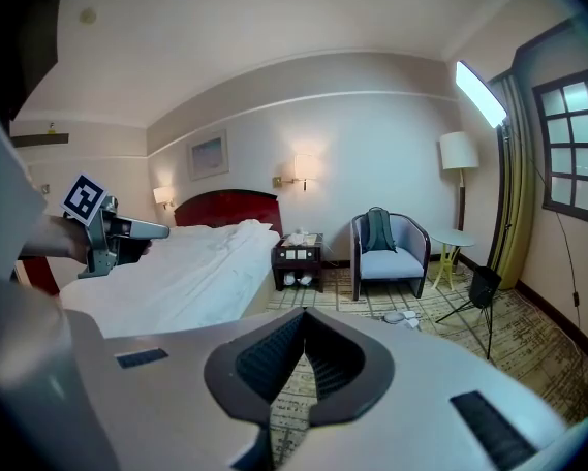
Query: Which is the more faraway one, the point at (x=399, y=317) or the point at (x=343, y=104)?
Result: the point at (x=343, y=104)
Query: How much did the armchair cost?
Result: The photo can't tell me what the armchair cost.
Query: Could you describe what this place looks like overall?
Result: It looks like a hotel-style bedroom with a bed covered in white linen, wall lamps, a dark nightstand and an armchair on a patterned carpet. A floor lamp and a small round table stand near a curtain and window on the right. Dark gripper jaws fill the bottom centre, and another gripper-like device with a black-and-white square marker is on the left.
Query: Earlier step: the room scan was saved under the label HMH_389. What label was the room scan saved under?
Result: HMH_389
